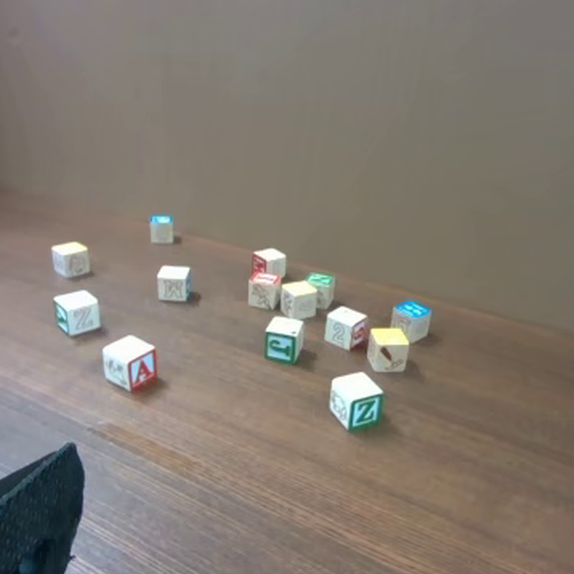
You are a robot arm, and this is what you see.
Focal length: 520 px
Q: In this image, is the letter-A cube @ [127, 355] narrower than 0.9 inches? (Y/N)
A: N.
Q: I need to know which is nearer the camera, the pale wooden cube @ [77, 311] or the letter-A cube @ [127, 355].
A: The closer one is the letter-A cube.
